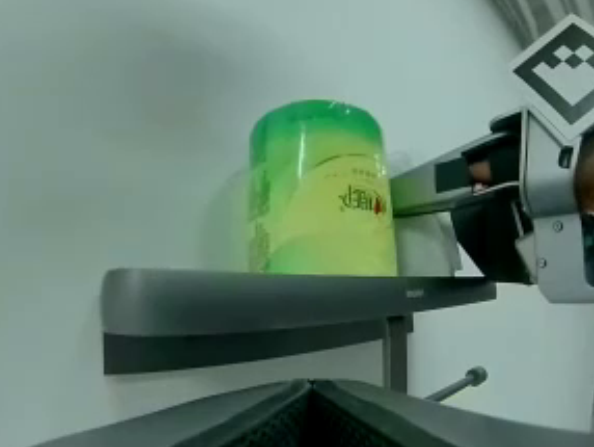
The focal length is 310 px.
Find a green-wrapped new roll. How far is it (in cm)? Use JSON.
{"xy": [318, 194], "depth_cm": 15.5}
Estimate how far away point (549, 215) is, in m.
0.148
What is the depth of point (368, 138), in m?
0.175
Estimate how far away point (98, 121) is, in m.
0.166
